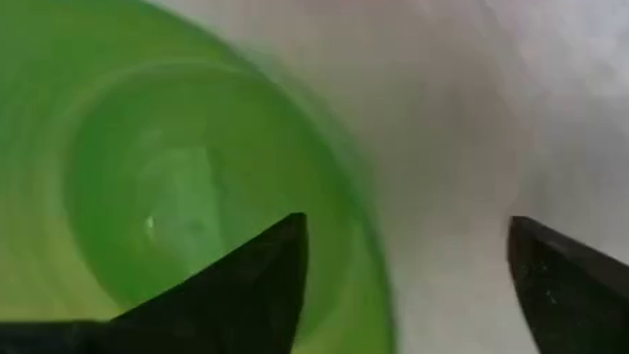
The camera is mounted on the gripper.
<question>Is the spot at [177, 307] nearer to the point the photo was taken from than the spot at [472, 102]?</question>
<answer>yep</answer>
<question>does the camera sit more than 10 cm from the spot at [272, 206]</question>
<answer>yep</answer>
<question>which is deeper the spot at [391, 183] or the spot at [594, 109]</question>
<answer>spot at [391, 183]</answer>
<question>Looking at this photo, what's the depth of the spot at [332, 2] in centimeters? Digits only.</question>
<answer>10.9</answer>
<question>What is the depth value of the spot at [361, 36] in centimeters? Digits only.</question>
<answer>10.9</answer>
<question>How much distance lies between the spot at [472, 102] and the spot at [332, 2], point to point in centimeters? Digits only.</question>
<answer>4.2</answer>
